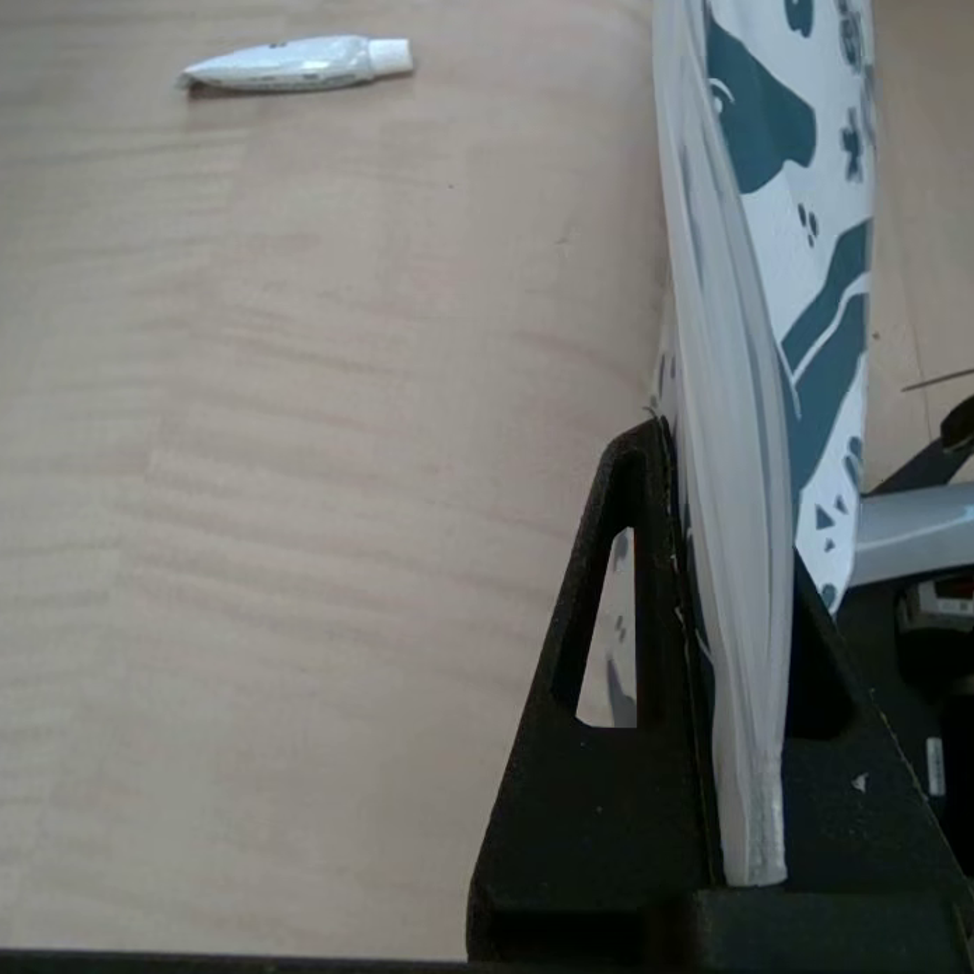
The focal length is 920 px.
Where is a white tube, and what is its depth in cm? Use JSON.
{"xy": [328, 62], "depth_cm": 28.3}
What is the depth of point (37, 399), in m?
0.243
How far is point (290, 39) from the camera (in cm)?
30.1
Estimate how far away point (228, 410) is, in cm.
24.0
